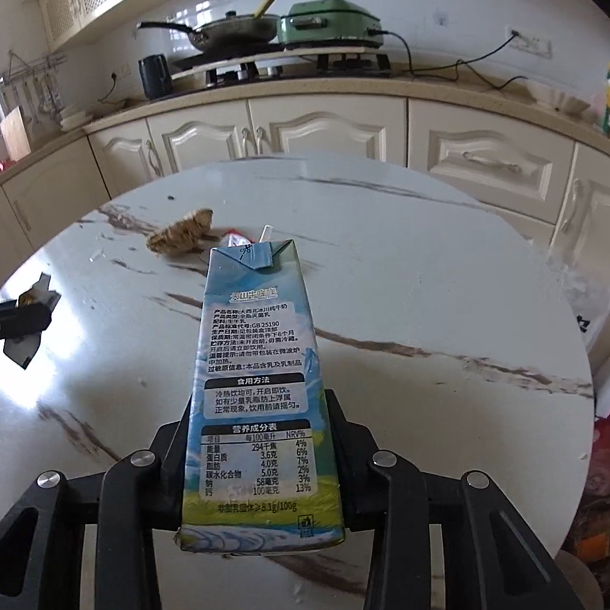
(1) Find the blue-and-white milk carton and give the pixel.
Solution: 259,366
